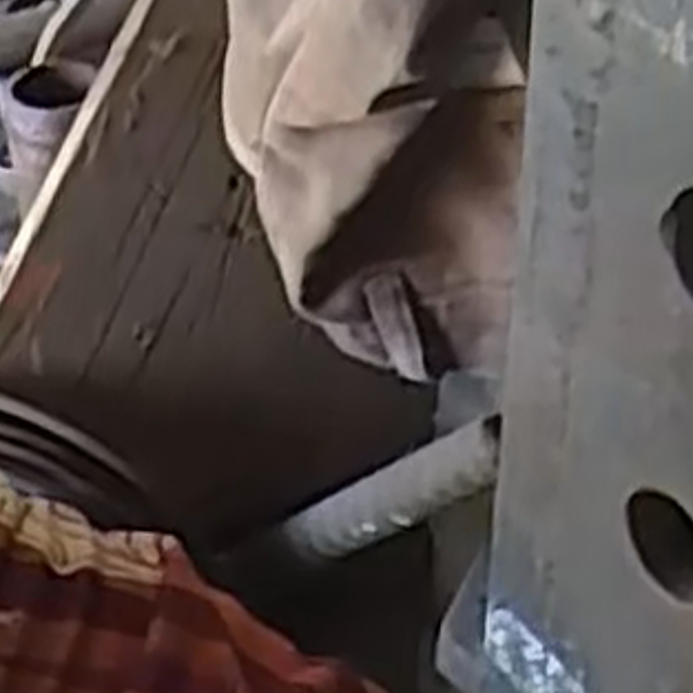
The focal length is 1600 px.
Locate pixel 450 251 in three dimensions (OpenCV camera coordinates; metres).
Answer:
(0.034, -0.032, 0.527)

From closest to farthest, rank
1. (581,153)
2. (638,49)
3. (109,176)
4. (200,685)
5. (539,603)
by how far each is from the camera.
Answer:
(200,685), (638,49), (581,153), (539,603), (109,176)

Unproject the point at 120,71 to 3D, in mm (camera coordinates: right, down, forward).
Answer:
(-87, -106, 619)

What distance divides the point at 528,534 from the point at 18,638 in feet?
0.698

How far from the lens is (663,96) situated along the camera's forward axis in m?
0.356

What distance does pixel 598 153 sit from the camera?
0.387 m

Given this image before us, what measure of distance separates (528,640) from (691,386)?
0.145 m

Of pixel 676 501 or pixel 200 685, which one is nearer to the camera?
pixel 200 685

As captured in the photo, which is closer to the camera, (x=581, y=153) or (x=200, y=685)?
(x=200, y=685)

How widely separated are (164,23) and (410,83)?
0.777ft

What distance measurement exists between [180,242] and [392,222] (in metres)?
0.118

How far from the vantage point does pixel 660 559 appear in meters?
0.425

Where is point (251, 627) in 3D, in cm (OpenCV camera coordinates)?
(-1.9, 5.6, 32.4)

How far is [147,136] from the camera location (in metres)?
0.624

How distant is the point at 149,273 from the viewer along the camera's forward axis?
611 mm

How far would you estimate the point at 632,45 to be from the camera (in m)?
0.358

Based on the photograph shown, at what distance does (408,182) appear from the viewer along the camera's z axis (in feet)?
1.700

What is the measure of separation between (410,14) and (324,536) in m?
0.218

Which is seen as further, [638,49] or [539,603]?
[539,603]

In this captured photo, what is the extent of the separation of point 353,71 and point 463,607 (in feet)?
0.670

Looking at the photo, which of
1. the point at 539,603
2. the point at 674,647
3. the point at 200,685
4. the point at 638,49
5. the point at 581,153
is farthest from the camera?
the point at 539,603

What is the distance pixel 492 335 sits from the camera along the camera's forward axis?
542 mm

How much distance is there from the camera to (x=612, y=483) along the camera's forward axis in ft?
1.422
